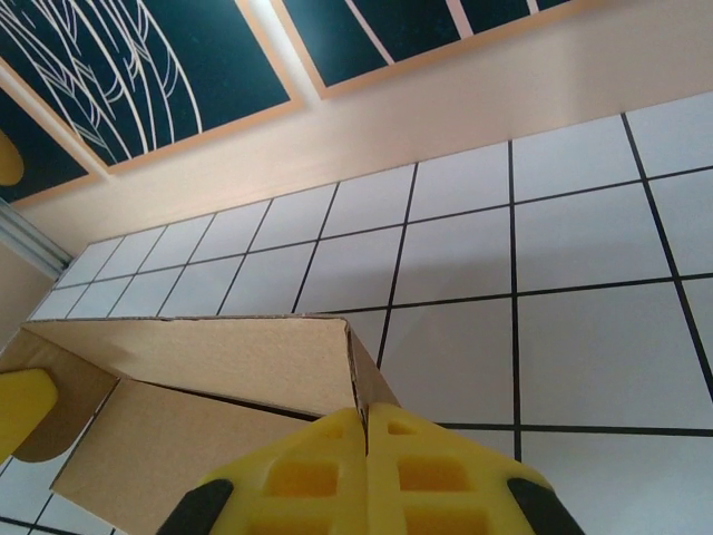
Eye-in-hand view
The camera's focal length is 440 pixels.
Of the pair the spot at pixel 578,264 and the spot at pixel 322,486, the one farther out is the spot at pixel 578,264.
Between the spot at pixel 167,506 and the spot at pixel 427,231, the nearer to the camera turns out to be the spot at pixel 167,506.
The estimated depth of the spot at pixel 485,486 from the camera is 6.1 centimetres.
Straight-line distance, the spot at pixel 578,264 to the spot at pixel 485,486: 29.5 centimetres.
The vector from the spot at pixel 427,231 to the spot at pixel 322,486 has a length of 35.2 centimetres.
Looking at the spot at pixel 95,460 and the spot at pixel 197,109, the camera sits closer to the spot at pixel 95,460.
